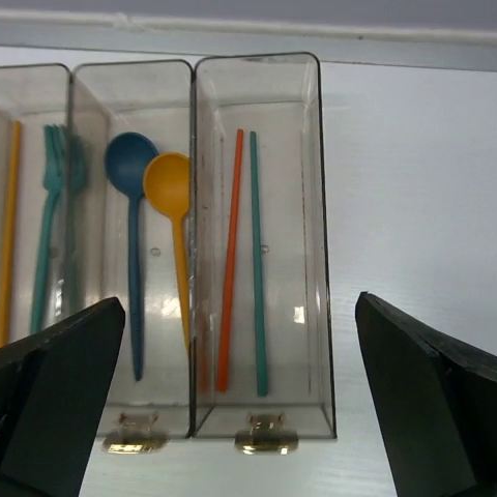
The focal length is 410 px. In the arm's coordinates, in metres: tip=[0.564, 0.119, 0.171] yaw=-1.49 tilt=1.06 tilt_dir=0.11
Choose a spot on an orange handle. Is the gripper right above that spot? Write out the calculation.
Orange handle: at (229, 273)
Where the gripper would land: (257, 316)
Error right in the image: about -0.021 m
Error up in the image: about 0.031 m
Image right, in the arm's axes = (cos(yaw), sin(yaw)) = (cos(-1.49), sin(-1.49)) = (0.081, -0.997)
Image up, in the arm's axes = (-sin(yaw), cos(yaw)) = (0.997, 0.081)
Move = error right * image right + error up * image up = -0.021 * (0.081, -0.997) + 0.031 * (0.997, 0.081) = (0.029, 0.023) m
Goal = tip + move = (0.564, 0.119) + (0.029, 0.023) = (0.593, 0.142) m
Length of the move = sqrt(0.029^2 + 0.023^2) = 0.037 m
Lined up (within 0.02 m)? 0.037 >= 0.02, so no
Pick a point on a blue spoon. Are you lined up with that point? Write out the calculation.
Blue spoon: at (130, 152)
Where the gripper would land: (257, 316)
Error right in the image: about -0.091 m
Error up in the image: about 0.119 m
Image right, in the arm's axes = (cos(yaw), sin(yaw)) = (cos(-1.49), sin(-1.49)) = (0.081, -0.997)
Image up, in the arm's axes = (-sin(yaw), cos(yaw)) = (0.997, 0.081)
Move = error right * image right + error up * image up = -0.091 * (0.081, -0.997) + 0.119 * (0.997, 0.081) = (0.111, 0.100) m
Goal = tip + move = (0.564, 0.119) + (0.111, 0.100) = (0.675, 0.219) m
Length of the move = sqrt(0.111^2 + 0.100^2) = 0.149 m
Lined up (within 0.02 m)? 0.149 >= 0.02, so no
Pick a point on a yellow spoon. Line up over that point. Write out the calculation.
Yellow spoon: at (167, 171)
Where the gripper would land: (257, 316)
Error right in the image: about -0.063 m
Error up in the image: about 0.103 m
Image right, in the arm's axes = (cos(yaw), sin(yaw)) = (cos(-1.49), sin(-1.49)) = (0.081, -0.997)
Image up, in the arm's axes = (-sin(yaw), cos(yaw)) = (0.997, 0.081)
Move = error right * image right + error up * image up = -0.063 * (0.081, -0.997) + 0.103 * (0.997, 0.081) = (0.098, 0.071) m
Goal = tip + move = (0.564, 0.119) + (0.098, 0.071) = (0.662, 0.190) m
Length of the move = sqrt(0.098^2 + 0.071^2) = 0.121 m
Lined up before moving (within 0.02 m)? 0.121 >= 0.02, so no
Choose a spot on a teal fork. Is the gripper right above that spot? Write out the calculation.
Teal fork: at (52, 181)
Where the gripper would land: (257, 316)
Error right in the image: about -0.153 m
Error up in the image: about 0.102 m
Image right, in the arm's axes = (cos(yaw), sin(yaw)) = (cos(-1.49), sin(-1.49)) = (0.081, -0.997)
Image up, in the arm's axes = (-sin(yaw), cos(yaw)) = (0.997, 0.081)
Move = error right * image right + error up * image up = -0.153 * (0.081, -0.997) + 0.102 * (0.997, 0.081) = (0.089, 0.161) m
Goal = tip + move = (0.564, 0.119) + (0.089, 0.161) = (0.653, 0.280) m
Length of the move = sqrt(0.089^2 + 0.161^2) = 0.184 m
Lined up (within 0.02 m)? 0.184 >= 0.02, so no
